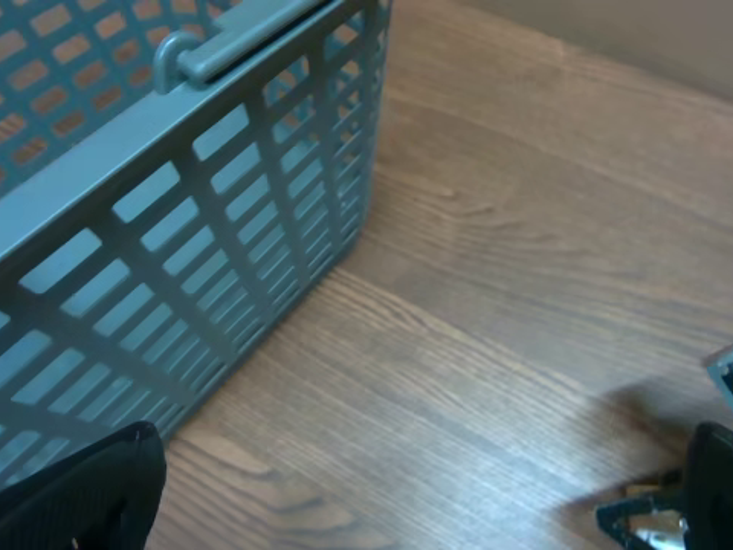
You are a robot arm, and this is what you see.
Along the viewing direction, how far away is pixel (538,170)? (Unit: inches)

~18.6 in.

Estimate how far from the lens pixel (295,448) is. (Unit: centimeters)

~37.1 cm.

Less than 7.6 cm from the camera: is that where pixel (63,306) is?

No.

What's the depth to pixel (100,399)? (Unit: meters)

~0.245 m.

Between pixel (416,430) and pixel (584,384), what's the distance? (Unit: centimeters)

~13.7 cm.

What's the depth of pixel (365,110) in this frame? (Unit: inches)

~11.2 in.

